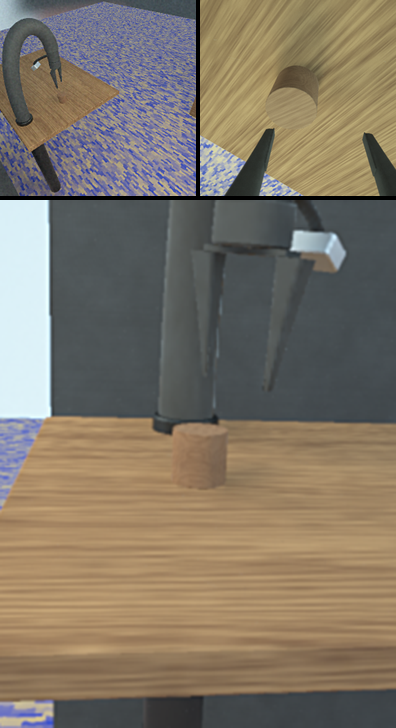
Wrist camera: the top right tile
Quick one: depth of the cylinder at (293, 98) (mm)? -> 193
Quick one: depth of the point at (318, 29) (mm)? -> 206
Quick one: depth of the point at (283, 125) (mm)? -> 214
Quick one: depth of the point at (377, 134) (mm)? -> 272
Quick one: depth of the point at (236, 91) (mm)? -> 262
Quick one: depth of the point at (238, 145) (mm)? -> 317
